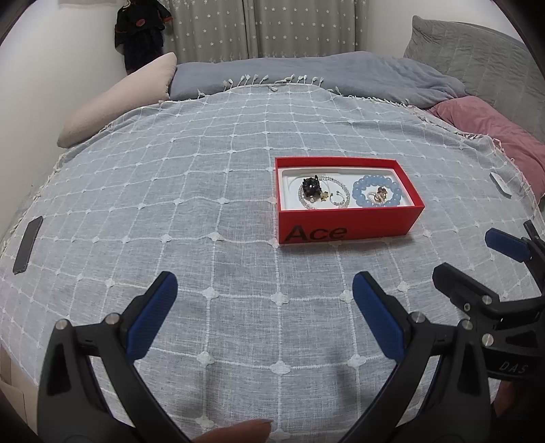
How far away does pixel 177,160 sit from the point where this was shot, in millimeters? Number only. 383
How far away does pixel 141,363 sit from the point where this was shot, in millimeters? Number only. 145
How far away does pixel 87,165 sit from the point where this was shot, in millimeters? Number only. 432
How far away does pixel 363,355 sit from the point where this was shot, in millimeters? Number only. 146
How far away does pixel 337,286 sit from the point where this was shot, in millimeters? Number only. 200
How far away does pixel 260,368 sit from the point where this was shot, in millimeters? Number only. 149
